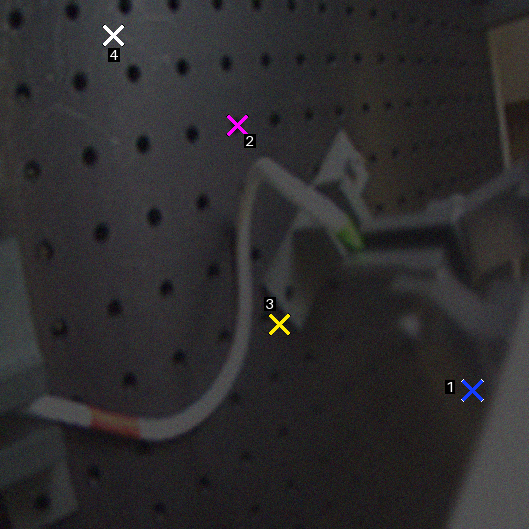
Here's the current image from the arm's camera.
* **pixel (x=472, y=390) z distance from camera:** 35.7 cm
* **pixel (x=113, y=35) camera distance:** 17.4 cm
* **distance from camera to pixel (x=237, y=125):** 22.6 cm
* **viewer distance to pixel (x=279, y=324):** 22.8 cm
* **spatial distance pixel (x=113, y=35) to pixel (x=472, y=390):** 35.1 cm
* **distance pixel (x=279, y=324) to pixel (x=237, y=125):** 8.2 cm
